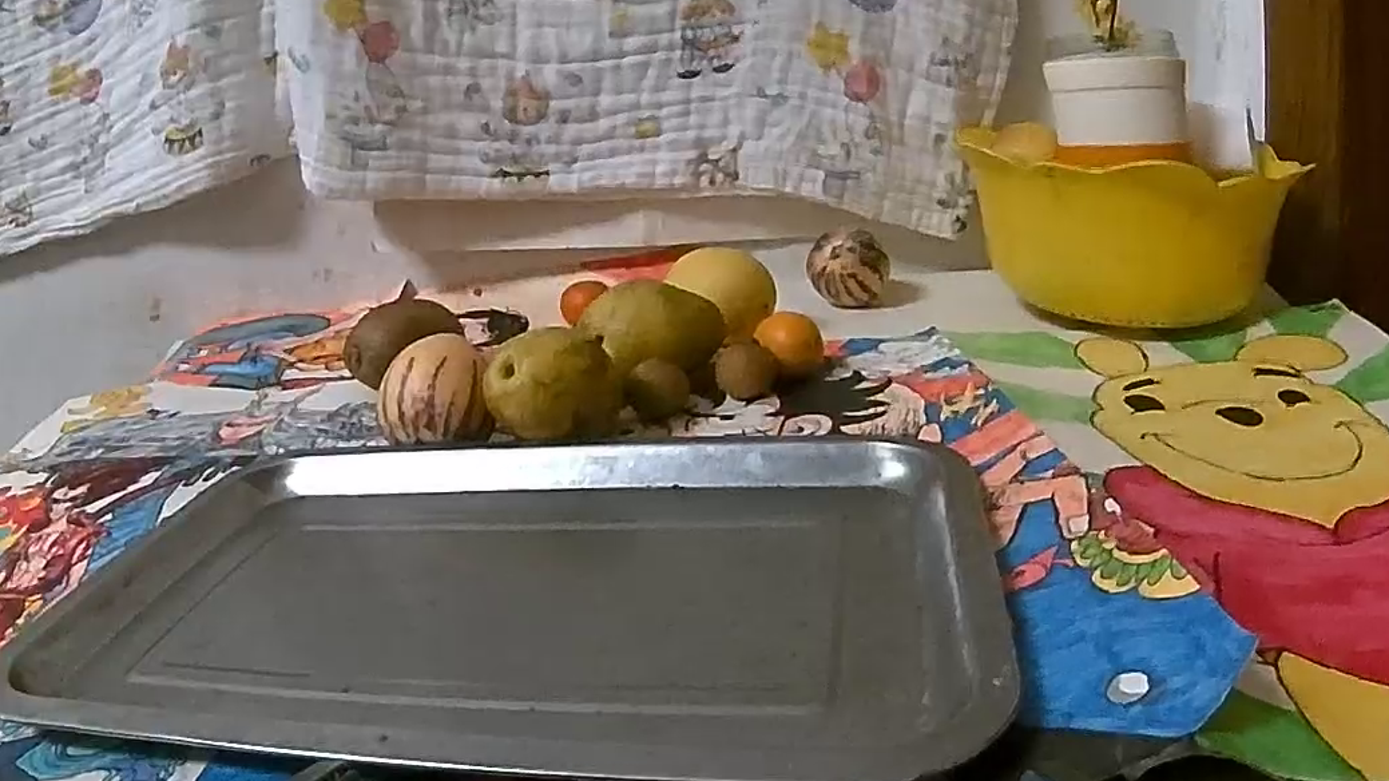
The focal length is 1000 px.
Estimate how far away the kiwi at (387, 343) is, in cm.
52.2
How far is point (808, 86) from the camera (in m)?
0.581
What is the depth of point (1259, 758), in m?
0.194
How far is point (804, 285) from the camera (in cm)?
64.5
